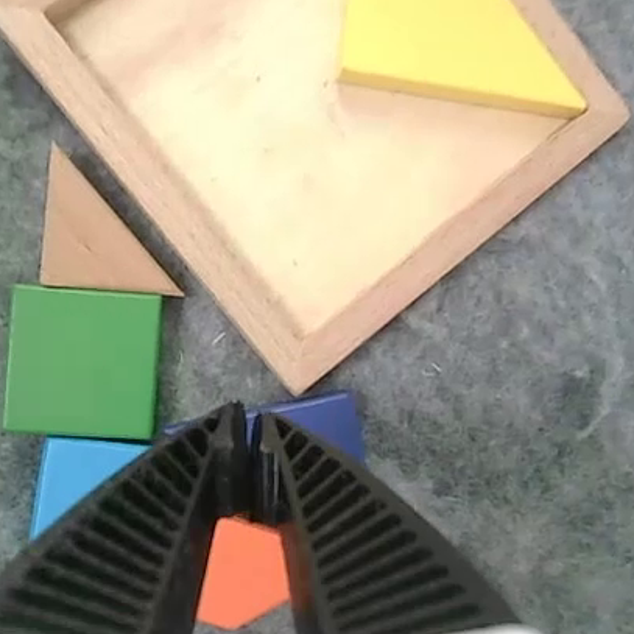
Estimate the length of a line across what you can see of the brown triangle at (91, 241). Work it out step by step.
Real size: about 2.6 cm
Opposite edges: (42, 283), (119, 218)
Size in pixels = sqrt((119 - 42)^2 + (283 - 218)^2) = 101 px
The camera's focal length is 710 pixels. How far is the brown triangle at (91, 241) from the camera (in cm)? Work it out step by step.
Depth = focal length * real size / size in pixels = 710 * 2.6 / 101 = 18.3 cm
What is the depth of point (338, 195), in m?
0.198
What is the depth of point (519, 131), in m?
0.207
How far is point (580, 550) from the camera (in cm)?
20.4
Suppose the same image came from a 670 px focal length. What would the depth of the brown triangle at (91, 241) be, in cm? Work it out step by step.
Depth = focal length * real size / size in pixels = 670 * 2.6 / 101 = 17.2 cm
